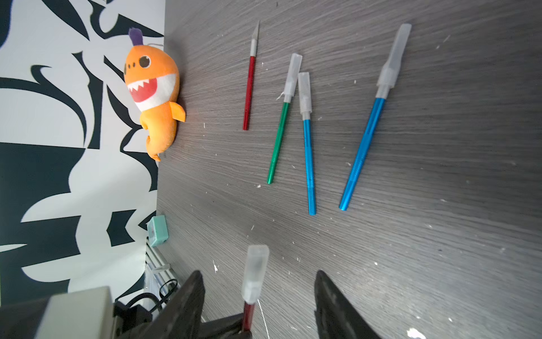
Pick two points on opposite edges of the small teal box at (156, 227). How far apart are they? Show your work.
Real span ≈ 7.2 cm
Edges: (154, 216), (159, 244)
Span in the image = √((159 − 154)² + (244 − 216)²) = 28 px
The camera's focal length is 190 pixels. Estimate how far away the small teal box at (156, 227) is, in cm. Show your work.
Depth = focal length × real span ÷ span in the image = 190 × 7.2 ÷ 28 = 48.9 cm
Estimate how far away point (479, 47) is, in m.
0.12
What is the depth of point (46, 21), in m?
0.42
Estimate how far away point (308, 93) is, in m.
0.21
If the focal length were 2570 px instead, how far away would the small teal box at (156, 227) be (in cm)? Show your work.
Depth = focal length × real span ÷ span in the image = 2570 × 7.2 ÷ 28 = 660.9 cm
